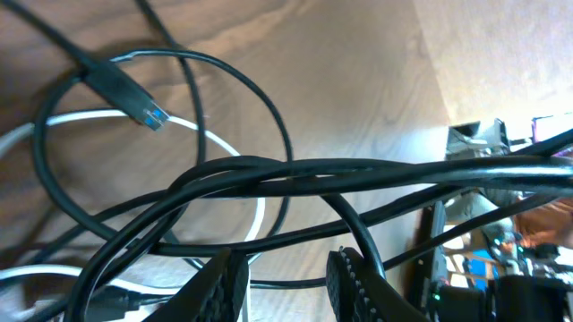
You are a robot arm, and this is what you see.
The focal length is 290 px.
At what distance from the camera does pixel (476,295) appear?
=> 36.6 centimeters.
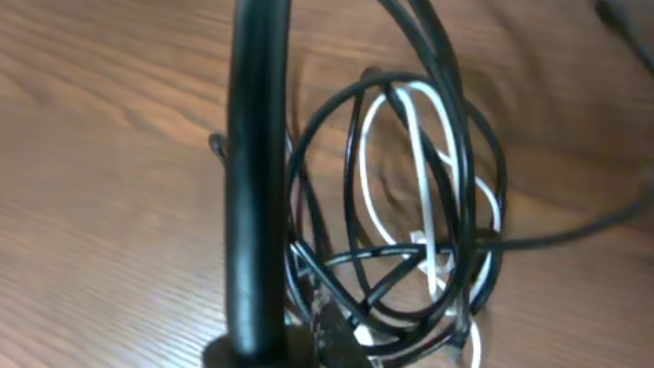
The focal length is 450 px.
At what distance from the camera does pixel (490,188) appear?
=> 25.5 centimeters.
